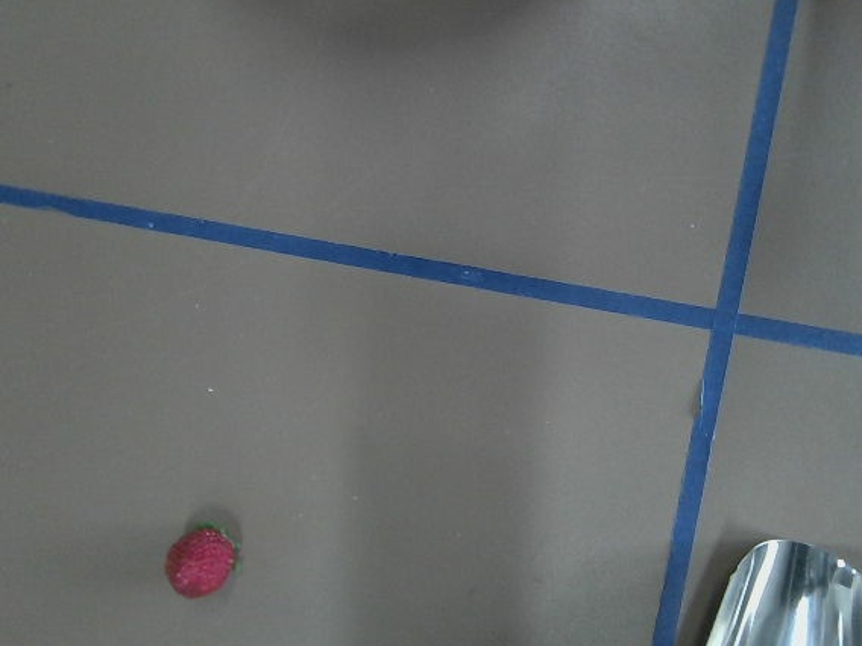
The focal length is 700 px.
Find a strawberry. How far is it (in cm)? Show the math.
Location: (201, 561)
Endpoints: (178, 540), (222, 584)
Span in pixels = sqrt((222 - 178)^2 + (584 - 540)^2) = 62 px
True span: about 3.0 cm
Distance = focal length * true span / span in pixels = 700 * 3.0 / 62 = 33.9 cm
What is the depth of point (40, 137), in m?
0.360
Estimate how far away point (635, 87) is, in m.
0.326
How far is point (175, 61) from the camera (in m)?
0.351
